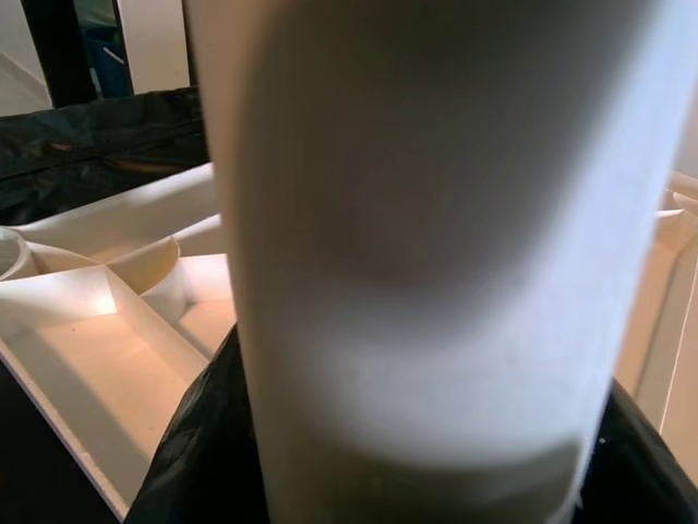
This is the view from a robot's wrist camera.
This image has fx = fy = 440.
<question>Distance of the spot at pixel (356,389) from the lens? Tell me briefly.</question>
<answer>5.3 cm, roughly.</answer>
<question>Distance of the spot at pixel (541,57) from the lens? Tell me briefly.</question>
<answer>4.3 cm, roughly.</answer>
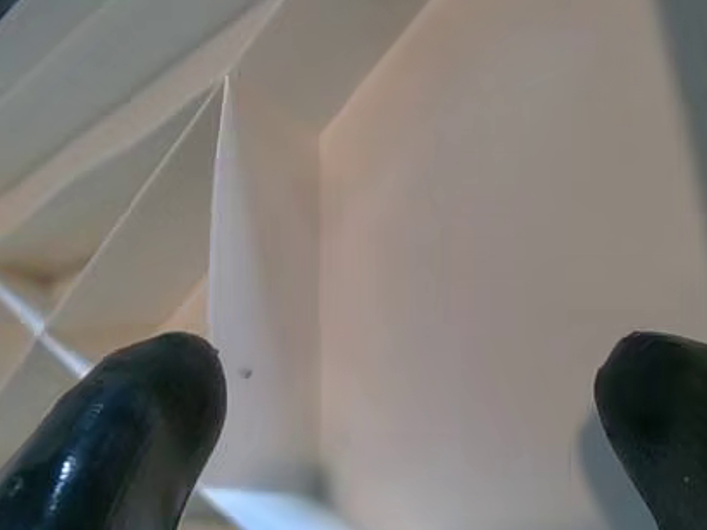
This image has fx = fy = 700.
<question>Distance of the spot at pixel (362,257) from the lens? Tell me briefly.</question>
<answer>16.6 cm, roughly.</answer>
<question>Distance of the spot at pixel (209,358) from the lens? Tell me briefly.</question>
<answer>9.6 cm, roughly.</answer>
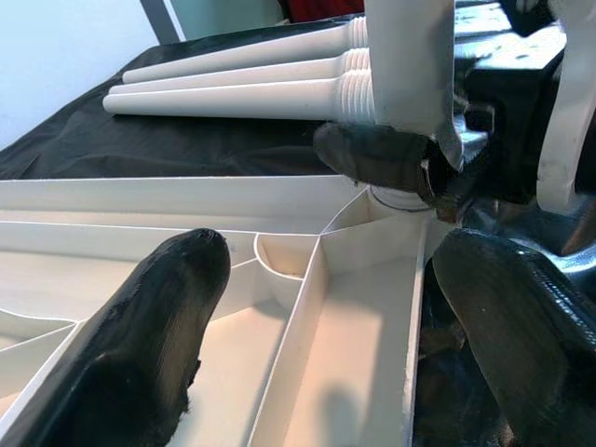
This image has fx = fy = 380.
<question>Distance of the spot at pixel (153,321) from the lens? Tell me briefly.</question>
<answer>6.4 cm, roughly.</answer>
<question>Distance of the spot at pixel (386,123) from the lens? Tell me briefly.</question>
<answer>18.9 cm, roughly.</answer>
